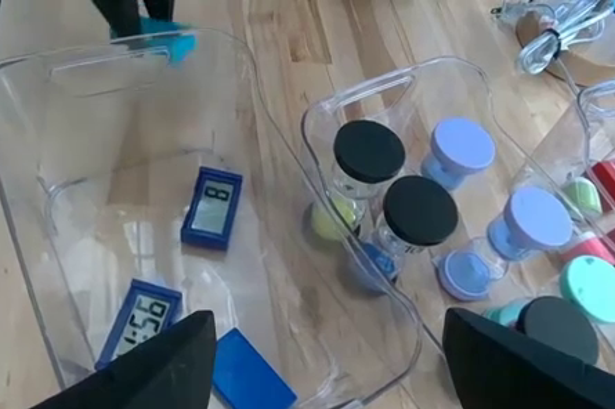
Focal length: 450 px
> Tell me the along-axis distance from the gripper's tips to the teal cap seen at (596,289). Round it. Use a full sentence.
Along the gripper's pointing direction, the teal cap seen at (596,289) lies ahead of the fingertips by 0.15 m.
> Quick one: is the teal cap seen at (596,289) leftward of the tool tip? Reply YES or NO.
NO
